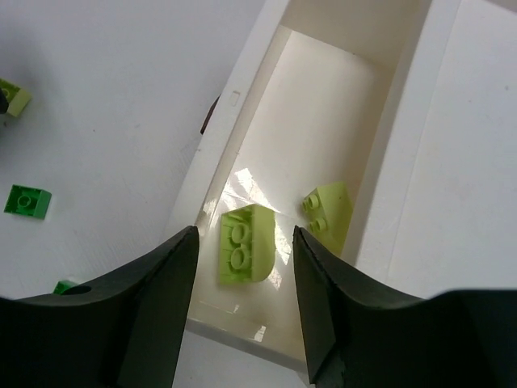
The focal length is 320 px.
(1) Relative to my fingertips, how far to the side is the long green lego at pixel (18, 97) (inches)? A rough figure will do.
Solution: 11 inches left
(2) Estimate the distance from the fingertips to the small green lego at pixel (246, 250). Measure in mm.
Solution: Approximately 47 millimeters
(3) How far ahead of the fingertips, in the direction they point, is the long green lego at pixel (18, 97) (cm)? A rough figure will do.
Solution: Approximately 24 centimeters
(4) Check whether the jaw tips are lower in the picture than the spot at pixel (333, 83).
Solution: Yes
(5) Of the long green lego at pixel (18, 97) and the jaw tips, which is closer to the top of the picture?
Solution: The long green lego at pixel (18, 97)
